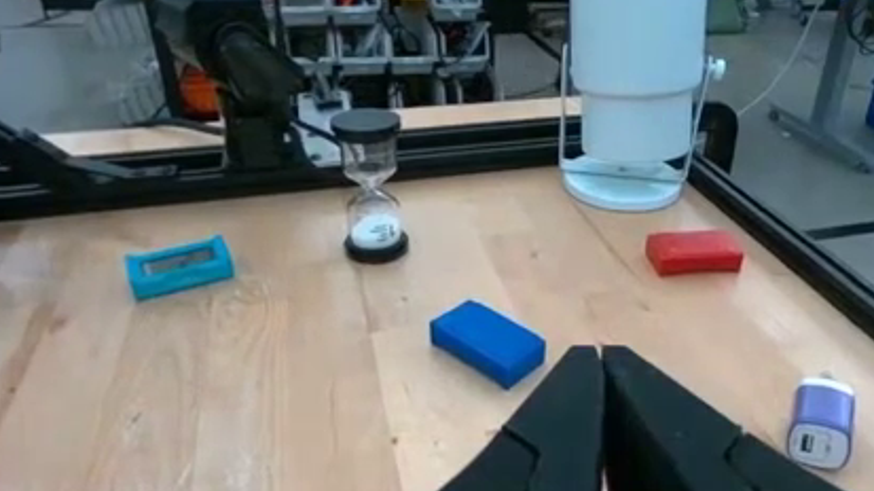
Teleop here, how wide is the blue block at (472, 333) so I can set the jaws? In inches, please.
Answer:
About 1.4 in, judging by the image.
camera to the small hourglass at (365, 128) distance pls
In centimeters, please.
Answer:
Looks like 44.8 cm.
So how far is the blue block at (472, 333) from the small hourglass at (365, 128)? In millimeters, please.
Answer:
Estimated: 157 mm.
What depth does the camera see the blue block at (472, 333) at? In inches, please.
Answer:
Its depth is about 15.7 in.
